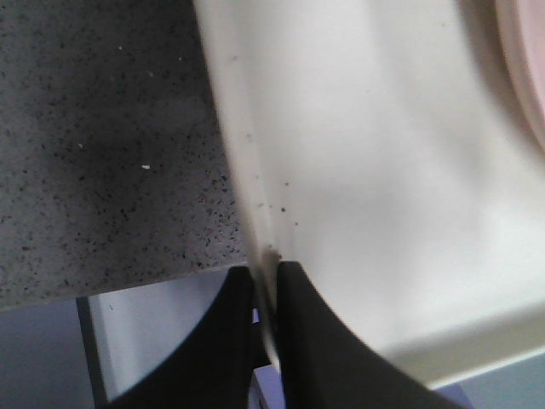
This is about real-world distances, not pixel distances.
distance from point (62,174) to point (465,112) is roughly 18.7 cm
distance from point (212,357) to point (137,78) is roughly 18.0 cm
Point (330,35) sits 12.0 cm from the camera.
